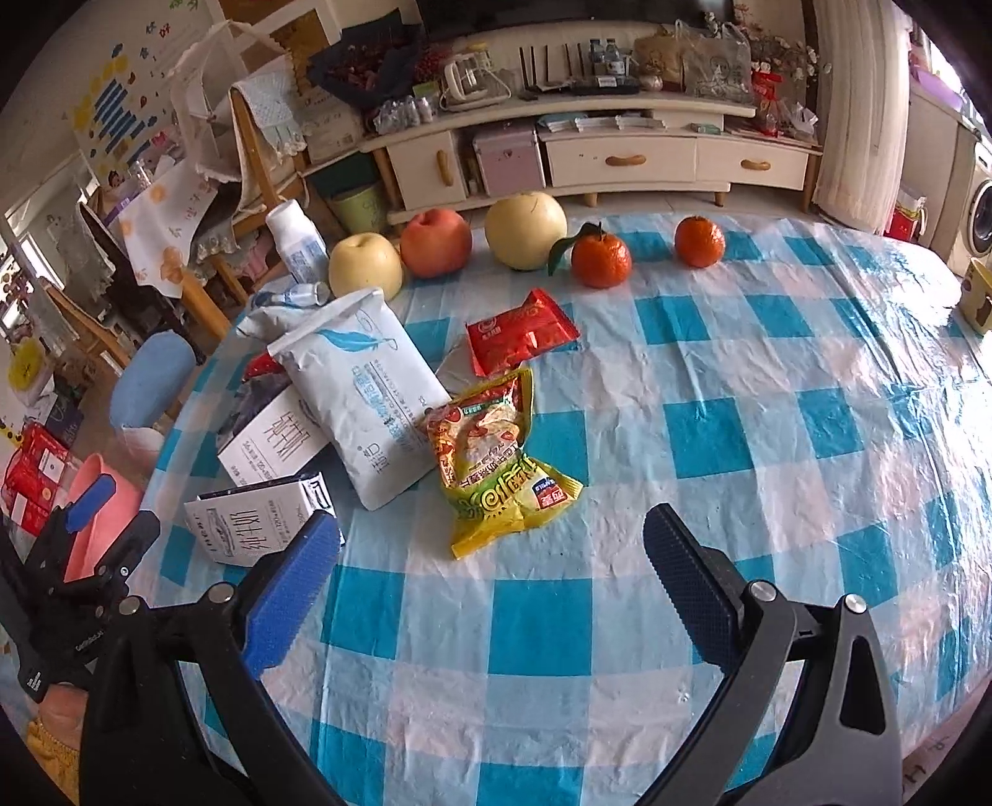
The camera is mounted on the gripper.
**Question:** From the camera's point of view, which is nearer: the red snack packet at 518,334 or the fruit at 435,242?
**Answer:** The red snack packet is nearer the lens.

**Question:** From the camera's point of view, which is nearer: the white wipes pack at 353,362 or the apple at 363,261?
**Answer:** The white wipes pack is nearer the lens.

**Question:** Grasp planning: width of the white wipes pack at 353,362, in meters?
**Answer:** About 0.083 m across.

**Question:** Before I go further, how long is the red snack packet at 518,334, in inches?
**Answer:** Estimated 3.0 in.

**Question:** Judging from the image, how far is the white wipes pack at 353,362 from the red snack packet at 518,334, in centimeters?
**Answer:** It's about 11.9 cm.

